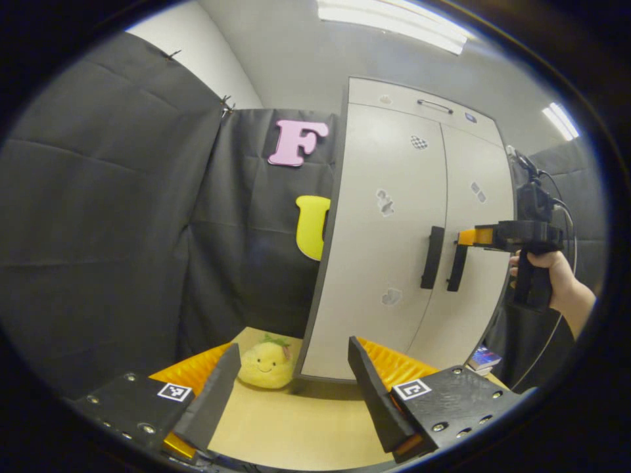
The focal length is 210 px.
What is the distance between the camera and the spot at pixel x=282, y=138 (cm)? About 106.8cm
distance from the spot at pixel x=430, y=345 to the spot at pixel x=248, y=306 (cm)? About 86.5cm
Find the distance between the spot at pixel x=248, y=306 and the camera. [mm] About 987mm
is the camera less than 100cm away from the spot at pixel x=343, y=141 Yes
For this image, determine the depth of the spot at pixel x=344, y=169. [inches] About 18.1in
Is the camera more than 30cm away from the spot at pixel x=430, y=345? Yes
